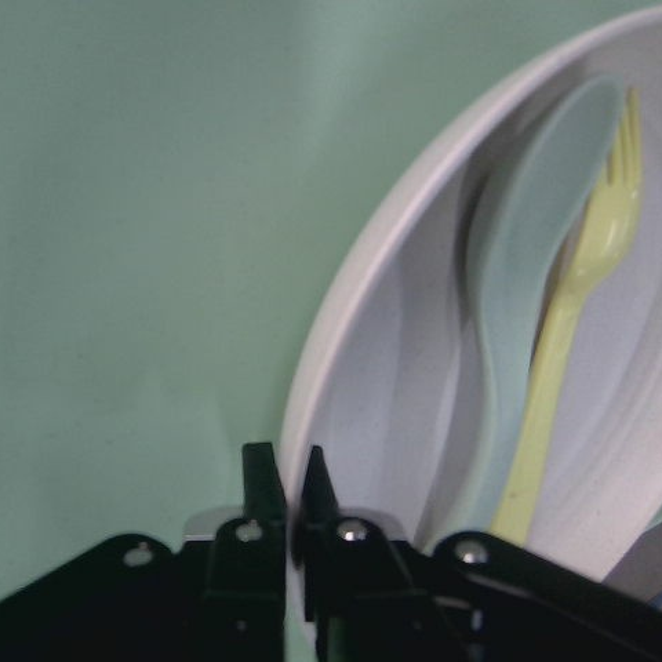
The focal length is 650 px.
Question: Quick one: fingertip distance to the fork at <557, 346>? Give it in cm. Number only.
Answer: 12

